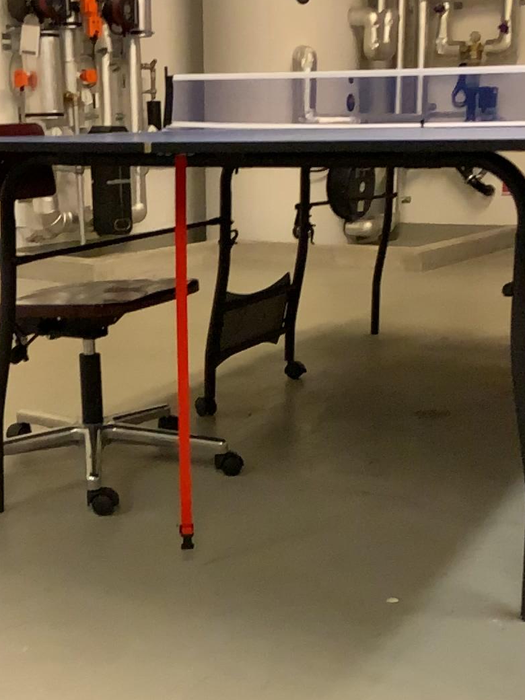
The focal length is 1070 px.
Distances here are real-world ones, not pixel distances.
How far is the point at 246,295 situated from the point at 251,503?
1.02m

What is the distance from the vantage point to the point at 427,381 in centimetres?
329

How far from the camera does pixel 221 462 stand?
2511mm

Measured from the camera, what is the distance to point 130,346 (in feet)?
10.5

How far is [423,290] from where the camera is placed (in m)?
4.79

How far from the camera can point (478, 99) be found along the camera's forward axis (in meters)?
2.74

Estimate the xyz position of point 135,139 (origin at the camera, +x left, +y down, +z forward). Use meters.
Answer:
(0.20, -0.33, 1.70)

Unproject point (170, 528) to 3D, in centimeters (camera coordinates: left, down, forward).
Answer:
(18, 35, 207)

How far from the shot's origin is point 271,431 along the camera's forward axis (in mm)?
2773

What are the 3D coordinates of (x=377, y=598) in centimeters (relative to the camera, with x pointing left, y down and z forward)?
(-19, 42, 179)

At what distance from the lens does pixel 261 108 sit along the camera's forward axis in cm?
296

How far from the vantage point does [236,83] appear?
121 inches

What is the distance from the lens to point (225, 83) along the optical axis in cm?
306
